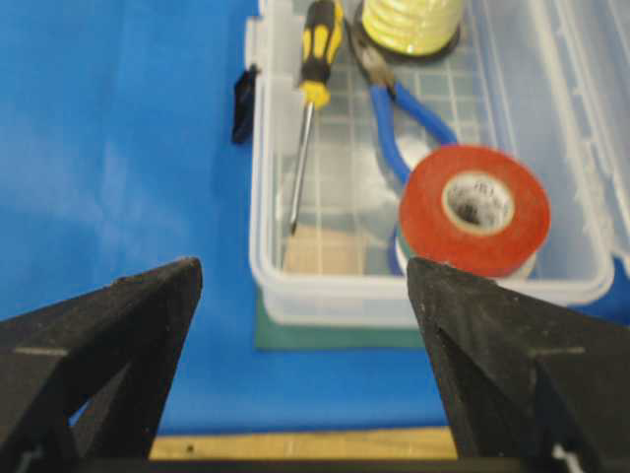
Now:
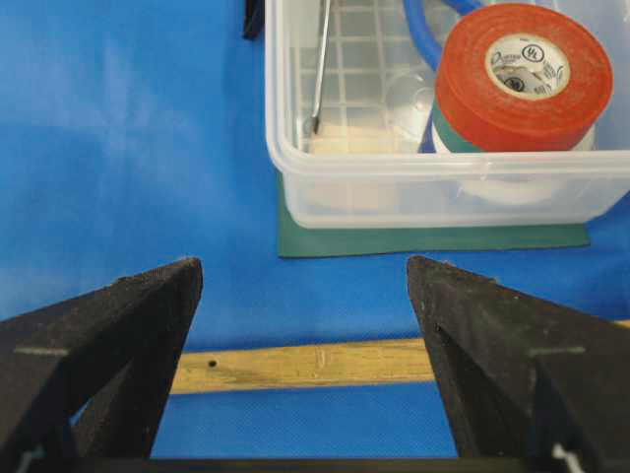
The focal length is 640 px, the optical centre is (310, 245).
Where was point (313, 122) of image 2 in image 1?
[291, 227]
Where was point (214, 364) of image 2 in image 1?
[191, 449]
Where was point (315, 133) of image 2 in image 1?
[292, 235]
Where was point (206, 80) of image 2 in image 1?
[196, 180]
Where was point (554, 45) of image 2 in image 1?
[502, 184]
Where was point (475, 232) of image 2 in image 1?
hidden
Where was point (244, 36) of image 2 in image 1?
[233, 141]
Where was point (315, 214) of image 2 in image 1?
[289, 315]
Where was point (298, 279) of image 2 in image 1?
[271, 371]
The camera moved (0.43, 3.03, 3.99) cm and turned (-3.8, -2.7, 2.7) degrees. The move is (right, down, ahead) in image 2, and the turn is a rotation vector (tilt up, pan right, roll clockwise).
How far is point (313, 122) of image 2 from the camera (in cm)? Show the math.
In image 1: (291, 227)
Lens distortion: small
Without the rotation = (291, 227) rotated by (3.8, 2.7, -2.7) degrees = (319, 185)
Disparity in y = 185 - 122 = 63 px
Pixels from centre = 185 - 245 = -60 px
Depth = (focal length * move down - pixels from centre * move ahead) / disparity = (640 * 3.03 - (-60) * 3.99) / 63 = (1939.2 - (-239.4)) / 63 = 2178.6 / 63 = 34.6 cm
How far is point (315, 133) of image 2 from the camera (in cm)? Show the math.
In image 1: (292, 235)
Lens distortion: small
Without the rotation = (292, 235) rotated by (3.8, 2.7, -2.7) degrees = (321, 193)
Disparity in y = 193 - 133 = 60 px
Pixels from centre = 193 - 245 = -52 px
Depth = (focal length * move down - pixels from centre * move ahead) / disparity = (640 * 3.03 - (-52) * 3.99) / 60 = (1939.2 - (-207.48)) / 60 = 2146.68 / 60 = 35.8 cm
